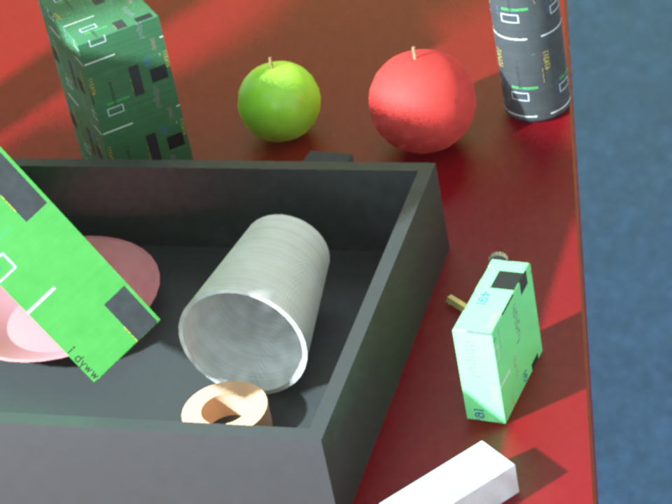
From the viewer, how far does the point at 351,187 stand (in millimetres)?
1513

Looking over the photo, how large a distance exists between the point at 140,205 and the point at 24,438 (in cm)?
29.2

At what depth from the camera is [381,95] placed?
1.609 meters

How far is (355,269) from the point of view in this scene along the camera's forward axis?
1.528 metres

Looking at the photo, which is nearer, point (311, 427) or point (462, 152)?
point (311, 427)

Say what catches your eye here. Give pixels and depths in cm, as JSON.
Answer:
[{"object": "box", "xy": [116, 79], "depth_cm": 158.8}]

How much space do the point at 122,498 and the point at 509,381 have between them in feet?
0.854

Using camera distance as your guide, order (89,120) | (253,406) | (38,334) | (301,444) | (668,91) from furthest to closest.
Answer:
(668,91)
(89,120)
(38,334)
(253,406)
(301,444)

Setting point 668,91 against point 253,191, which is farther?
point 668,91

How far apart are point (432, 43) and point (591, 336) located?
3.435 ft

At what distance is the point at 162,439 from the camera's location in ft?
4.267

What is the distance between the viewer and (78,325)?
1314 mm

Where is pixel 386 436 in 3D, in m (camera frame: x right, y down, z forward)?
(0.033, 0.121, 1.374)

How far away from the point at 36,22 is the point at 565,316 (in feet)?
2.319

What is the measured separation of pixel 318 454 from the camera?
1272 millimetres

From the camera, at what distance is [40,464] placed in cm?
134.4

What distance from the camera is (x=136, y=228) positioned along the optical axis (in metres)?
1.592

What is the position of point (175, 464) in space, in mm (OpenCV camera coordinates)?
(-100, 133, 1311)
